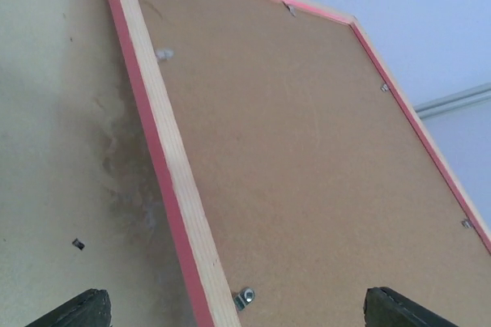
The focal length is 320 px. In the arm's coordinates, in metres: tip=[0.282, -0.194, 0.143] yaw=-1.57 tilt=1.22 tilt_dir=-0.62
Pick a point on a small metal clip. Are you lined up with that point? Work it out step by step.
Small metal clip: at (245, 299)
Where the gripper would land if it went straight down: (30, 319)
Gap right in the image ≈ 0.072 m
Gap up in the image ≈ 0.011 m
Image right, in the arm's axes = (cos(yaw), sin(yaw)) = (cos(-1.57), sin(-1.57)) = (0.001, -1.000)
Image up, in the arm's axes = (-sin(yaw), cos(yaw)) = (1.000, 0.001)
Move = gap right × image right + gap up × image up = 0.072 × (0.001, -1.000) + 0.011 × (1.000, 0.001) = (0.011, -0.072) m
Target = tip + move = (0.282, -0.194) + (0.011, -0.072) = (0.293, -0.266) m
Length of the move = √(0.011² + (-0.072)²) = 0.073 m
Lined up (within 0.02 m)? 0.073 ≥ 0.02, so no
